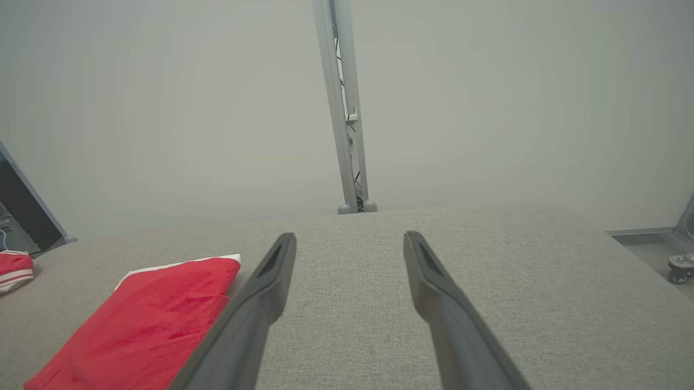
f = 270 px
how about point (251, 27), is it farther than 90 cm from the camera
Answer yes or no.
No.
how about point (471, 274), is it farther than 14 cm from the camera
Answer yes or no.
Yes.
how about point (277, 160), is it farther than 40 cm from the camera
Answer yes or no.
Yes.
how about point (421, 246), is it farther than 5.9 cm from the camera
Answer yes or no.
Yes.
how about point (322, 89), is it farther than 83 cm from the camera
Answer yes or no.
No.
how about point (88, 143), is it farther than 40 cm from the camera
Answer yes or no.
Yes.
